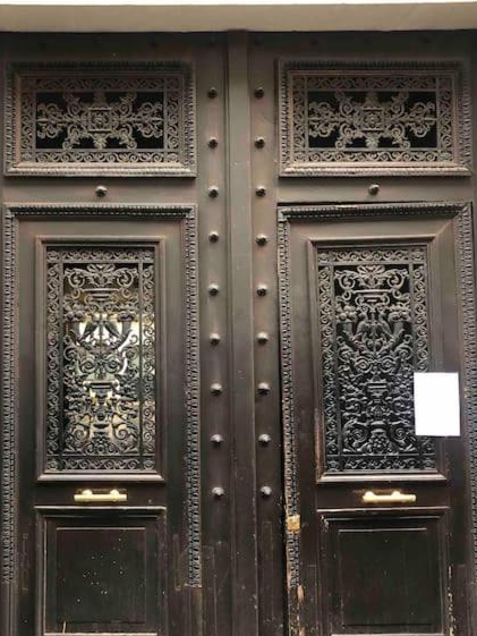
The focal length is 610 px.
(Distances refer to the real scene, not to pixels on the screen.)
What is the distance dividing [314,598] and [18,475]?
1490mm

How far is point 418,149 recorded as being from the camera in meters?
3.05

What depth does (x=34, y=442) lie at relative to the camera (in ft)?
9.33

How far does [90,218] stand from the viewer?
2.96 metres

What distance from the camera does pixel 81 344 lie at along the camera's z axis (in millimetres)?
2911

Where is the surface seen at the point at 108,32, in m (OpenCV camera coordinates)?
(-0.64, -1.39, 3.01)

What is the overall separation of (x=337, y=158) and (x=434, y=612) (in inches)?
86.6

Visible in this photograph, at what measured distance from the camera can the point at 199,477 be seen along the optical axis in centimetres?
286

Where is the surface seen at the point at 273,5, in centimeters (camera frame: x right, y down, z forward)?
(16, -142, 282)

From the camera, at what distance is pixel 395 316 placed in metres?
2.94

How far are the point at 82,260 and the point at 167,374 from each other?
686mm

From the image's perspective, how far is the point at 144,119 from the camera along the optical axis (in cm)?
302

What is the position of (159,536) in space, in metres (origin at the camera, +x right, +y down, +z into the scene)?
(-0.37, 1.02, 2.84)

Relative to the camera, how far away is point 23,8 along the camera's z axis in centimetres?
280

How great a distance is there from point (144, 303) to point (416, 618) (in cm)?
194

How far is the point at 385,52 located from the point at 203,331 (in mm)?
1635

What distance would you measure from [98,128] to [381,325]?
5.49 ft

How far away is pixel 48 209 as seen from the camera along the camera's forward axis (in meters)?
2.94
